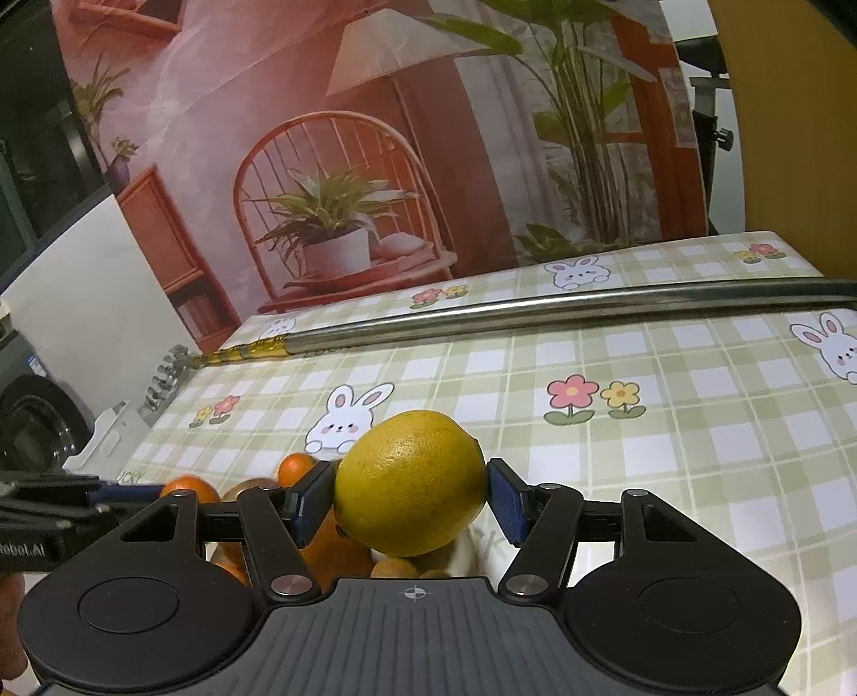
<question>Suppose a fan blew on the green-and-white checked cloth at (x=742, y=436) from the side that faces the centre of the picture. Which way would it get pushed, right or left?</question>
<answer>right</answer>
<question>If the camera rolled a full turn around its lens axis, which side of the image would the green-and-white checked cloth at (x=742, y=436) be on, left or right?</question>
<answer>right</answer>
